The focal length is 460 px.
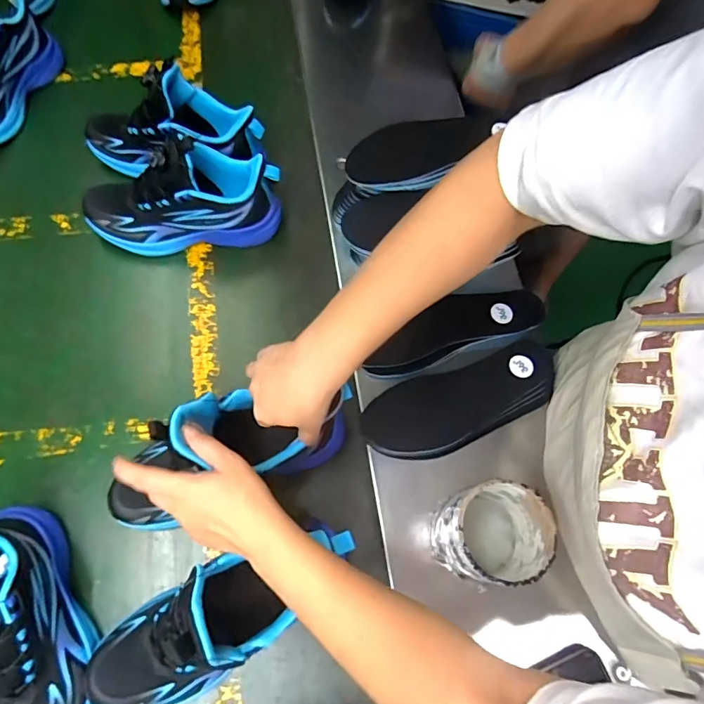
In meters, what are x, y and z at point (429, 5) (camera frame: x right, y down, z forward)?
(0.200, -0.895, 1.199)

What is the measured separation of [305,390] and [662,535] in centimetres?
23.8

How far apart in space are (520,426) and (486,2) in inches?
48.12

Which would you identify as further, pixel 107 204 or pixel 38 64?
pixel 38 64

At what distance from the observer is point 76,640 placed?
434mm

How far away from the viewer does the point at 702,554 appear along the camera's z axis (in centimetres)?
21.7

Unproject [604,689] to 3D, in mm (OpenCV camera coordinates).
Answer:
(132, 177, 243)

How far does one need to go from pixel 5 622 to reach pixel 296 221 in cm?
53.4

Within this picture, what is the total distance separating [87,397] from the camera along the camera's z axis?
557 millimetres

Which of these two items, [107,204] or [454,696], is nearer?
[454,696]

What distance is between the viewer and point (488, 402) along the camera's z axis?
21.08 inches

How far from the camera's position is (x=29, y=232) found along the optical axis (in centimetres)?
63.4

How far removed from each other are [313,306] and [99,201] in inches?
12.24

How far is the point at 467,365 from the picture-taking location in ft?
1.769

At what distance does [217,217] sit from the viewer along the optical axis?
1.921 ft

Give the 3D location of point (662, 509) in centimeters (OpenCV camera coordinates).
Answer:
(16.1, 8.2, 24.0)

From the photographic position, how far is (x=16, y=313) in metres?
0.602

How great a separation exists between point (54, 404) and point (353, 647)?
0.459 m

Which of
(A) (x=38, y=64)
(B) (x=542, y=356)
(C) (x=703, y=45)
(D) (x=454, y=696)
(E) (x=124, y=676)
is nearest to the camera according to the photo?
(C) (x=703, y=45)

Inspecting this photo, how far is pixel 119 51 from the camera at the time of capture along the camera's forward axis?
113.5 centimetres

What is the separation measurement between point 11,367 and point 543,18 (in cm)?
76.7

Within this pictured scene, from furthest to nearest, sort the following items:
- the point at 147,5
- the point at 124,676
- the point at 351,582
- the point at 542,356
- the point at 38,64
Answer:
the point at 147,5
the point at 38,64
the point at 542,356
the point at 124,676
the point at 351,582

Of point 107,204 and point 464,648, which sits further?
point 107,204
